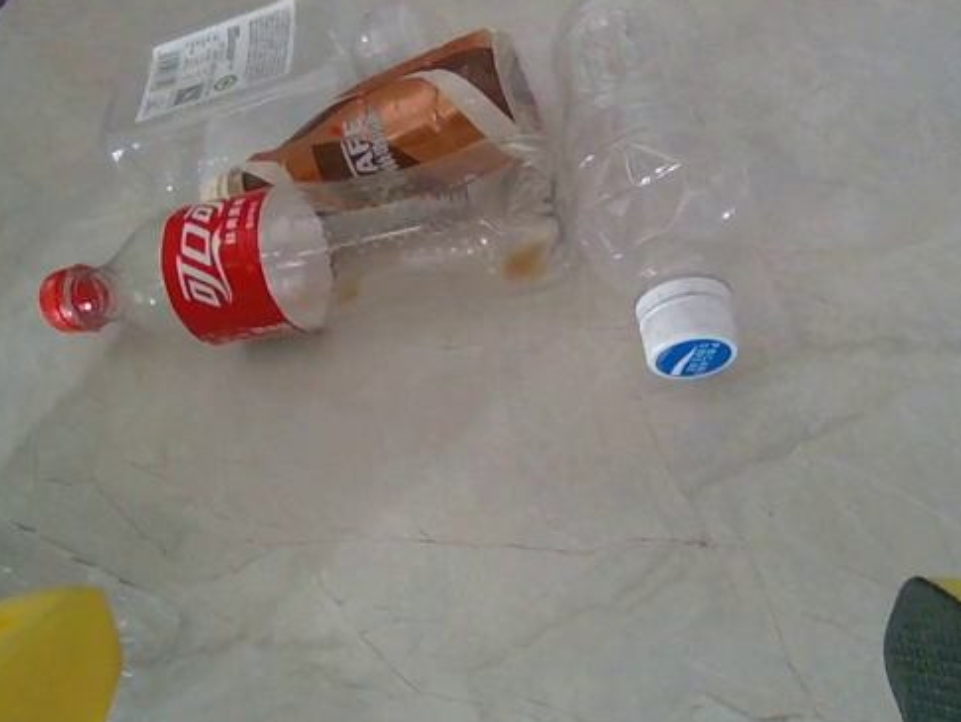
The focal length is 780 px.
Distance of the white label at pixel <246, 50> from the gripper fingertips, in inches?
14.5 in.
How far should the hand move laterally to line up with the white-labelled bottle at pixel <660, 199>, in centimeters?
Right: 5.5 cm.
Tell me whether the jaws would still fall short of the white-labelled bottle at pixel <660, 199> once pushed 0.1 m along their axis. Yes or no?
Yes.
